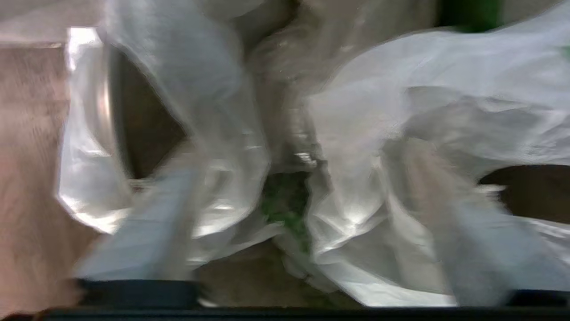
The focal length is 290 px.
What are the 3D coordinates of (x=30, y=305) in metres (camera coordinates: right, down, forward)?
(-0.493, 0.274, 0.551)

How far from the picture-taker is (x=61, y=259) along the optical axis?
50.7 centimetres

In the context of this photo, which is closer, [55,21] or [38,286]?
[55,21]

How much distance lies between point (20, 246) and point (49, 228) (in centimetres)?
8.0

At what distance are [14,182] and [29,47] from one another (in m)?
0.223

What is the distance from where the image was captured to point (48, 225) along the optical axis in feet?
1.596

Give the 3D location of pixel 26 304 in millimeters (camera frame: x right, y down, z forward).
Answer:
(-502, 272, 552)

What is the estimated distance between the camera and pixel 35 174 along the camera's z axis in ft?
1.492

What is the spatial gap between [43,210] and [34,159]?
9.1 centimetres

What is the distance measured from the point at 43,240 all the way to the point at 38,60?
0.306 metres

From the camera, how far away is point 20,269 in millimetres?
527

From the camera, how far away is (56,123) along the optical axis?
0.425 meters

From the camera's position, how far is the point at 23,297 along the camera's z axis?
547mm

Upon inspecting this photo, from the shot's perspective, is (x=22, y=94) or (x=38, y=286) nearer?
(x=22, y=94)

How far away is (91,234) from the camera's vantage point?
1.593ft

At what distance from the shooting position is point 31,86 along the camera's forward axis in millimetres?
410

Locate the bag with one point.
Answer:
(401, 89)
